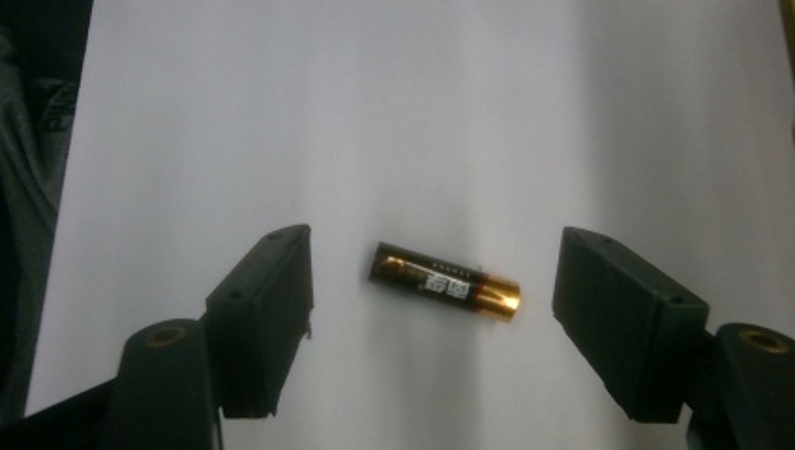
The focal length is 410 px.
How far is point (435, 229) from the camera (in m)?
0.143
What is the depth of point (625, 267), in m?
0.075
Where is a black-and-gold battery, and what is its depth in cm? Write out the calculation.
Pixel: (439, 280)
Endpoints: (373, 260), (518, 303)
Span in pixels = √((518 − 373)² + (303 − 260)²) = 151 px
Real span ≈ 4.9 cm
Depth = focal length × real span ÷ span in pixels = 410 × 4.9 ÷ 151 = 13.3 cm
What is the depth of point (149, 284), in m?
0.134
